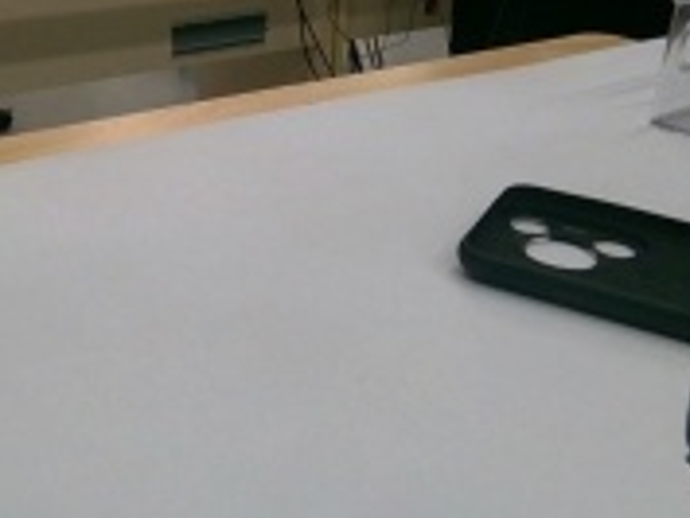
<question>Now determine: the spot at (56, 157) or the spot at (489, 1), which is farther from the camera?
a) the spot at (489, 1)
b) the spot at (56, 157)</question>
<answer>a</answer>
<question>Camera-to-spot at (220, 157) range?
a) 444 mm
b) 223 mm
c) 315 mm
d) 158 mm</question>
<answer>a</answer>
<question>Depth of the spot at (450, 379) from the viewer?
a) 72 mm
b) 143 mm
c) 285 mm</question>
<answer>c</answer>
